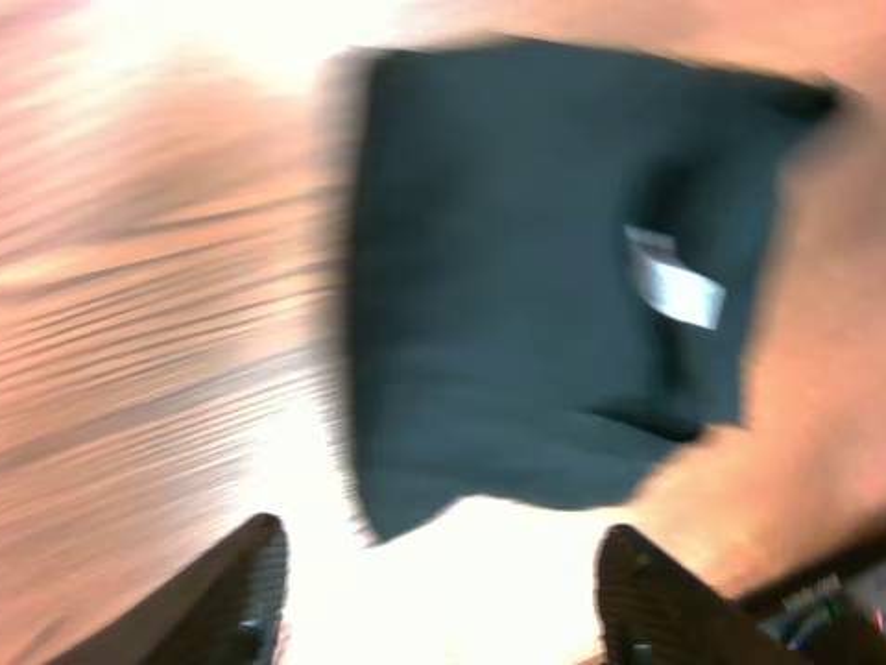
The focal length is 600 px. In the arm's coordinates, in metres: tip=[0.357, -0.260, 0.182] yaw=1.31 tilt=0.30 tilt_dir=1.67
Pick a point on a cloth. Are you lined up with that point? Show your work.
Cloth: at (532, 385)
Where the gripper would land: (328, 267)
Gap right in the picture ≈ 0.082 m
Gap up in the picture ≈ -0.048 m
Picture right, in the arm's axes = (cos(yaw), sin(yaw)) = (cos(1.31), sin(1.31)) = (0.258, 0.966)
Picture up, in the arm's axes = (-sin(yaw), cos(yaw)) = (-0.966, 0.258)
Move = gap right × picture right + gap up × picture up = 0.082 × (0.258, 0.966) + (-0.048) × (-0.966, 0.258) = (0.068, 0.067) m
New position = tip + move = (0.357, -0.260) + (0.068, 0.067) = (0.425, -0.193) m
Distance to move = √(0.068² + 0.067²) = 0.095 m
Lined up (within 0.02 m)? 0.095 ≥ 0.02, so no
